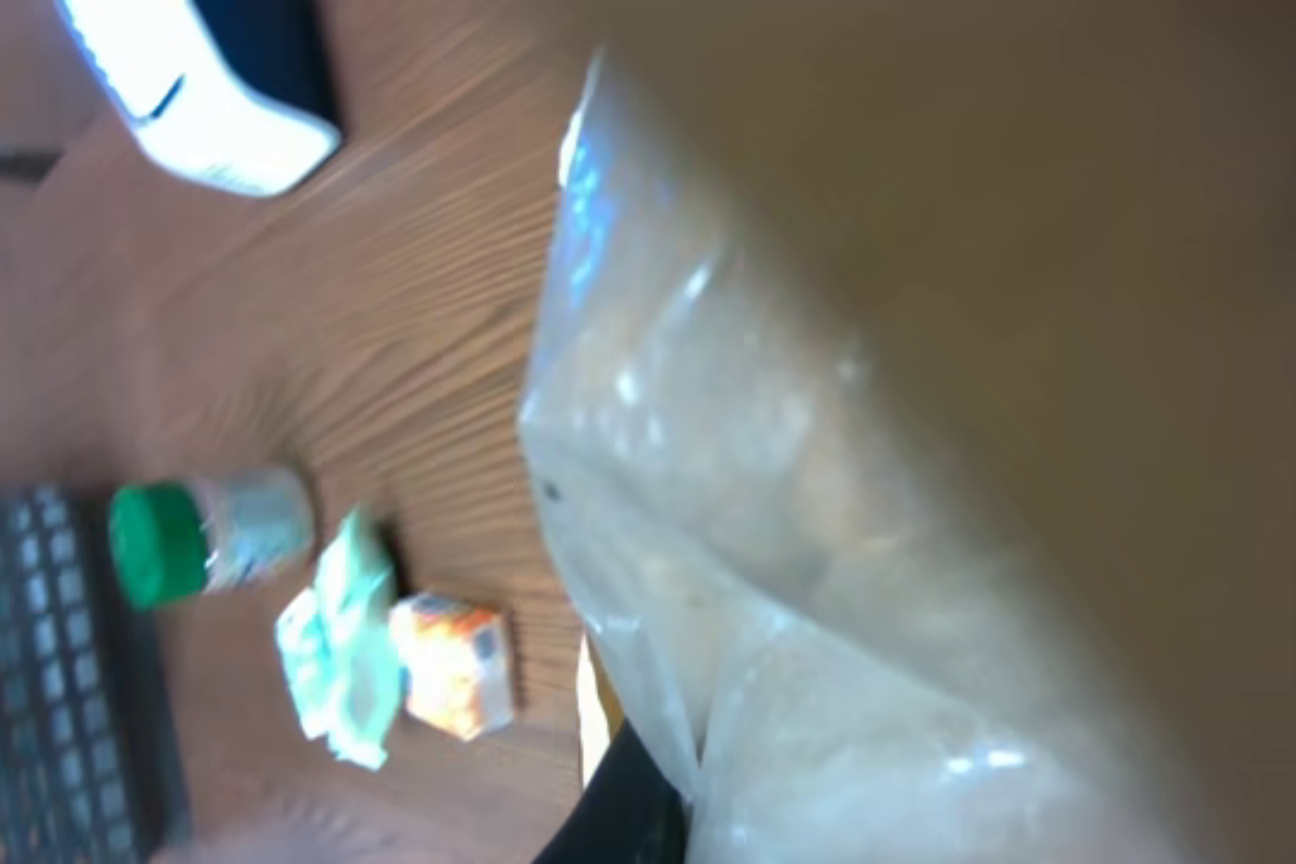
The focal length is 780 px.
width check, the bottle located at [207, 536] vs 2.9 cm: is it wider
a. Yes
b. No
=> a
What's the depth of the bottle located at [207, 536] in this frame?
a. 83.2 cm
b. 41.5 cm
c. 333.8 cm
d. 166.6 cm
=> b
